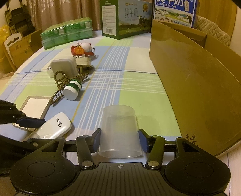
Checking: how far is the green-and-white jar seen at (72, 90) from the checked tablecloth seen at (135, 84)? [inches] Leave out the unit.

5.4

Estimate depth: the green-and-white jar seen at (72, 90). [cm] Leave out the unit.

20.1

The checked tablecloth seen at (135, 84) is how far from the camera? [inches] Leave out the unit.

9.9

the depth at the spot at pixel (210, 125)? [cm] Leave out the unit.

9.2

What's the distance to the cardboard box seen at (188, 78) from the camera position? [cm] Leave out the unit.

13.7

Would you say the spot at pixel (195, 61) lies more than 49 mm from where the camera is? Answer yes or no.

Yes.

